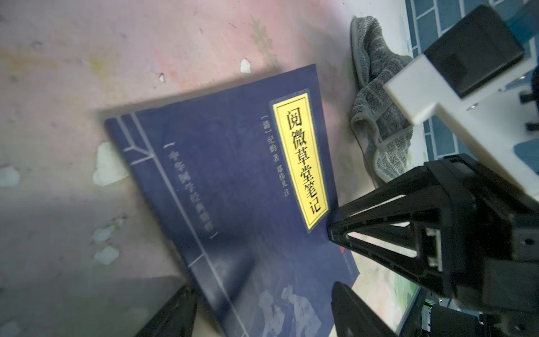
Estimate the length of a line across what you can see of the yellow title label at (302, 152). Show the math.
Actual size ≈ 9.1 cm
Edge pixels: (289, 99), (319, 218)
Size in the image = √((319 − 289)² + (218 − 99)²) = 123 px
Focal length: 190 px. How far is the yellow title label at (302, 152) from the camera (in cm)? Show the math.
Depth = focal length × actual size ÷ size in the image = 190 × 9.1 ÷ 123 = 14.1 cm
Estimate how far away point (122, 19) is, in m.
0.09
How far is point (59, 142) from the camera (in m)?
0.07
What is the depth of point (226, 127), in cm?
10.4
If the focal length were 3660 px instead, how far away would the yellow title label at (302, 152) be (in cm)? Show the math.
Depth = focal length × actual size ÷ size in the image = 3660 × 9.1 ÷ 123 = 270.8 cm
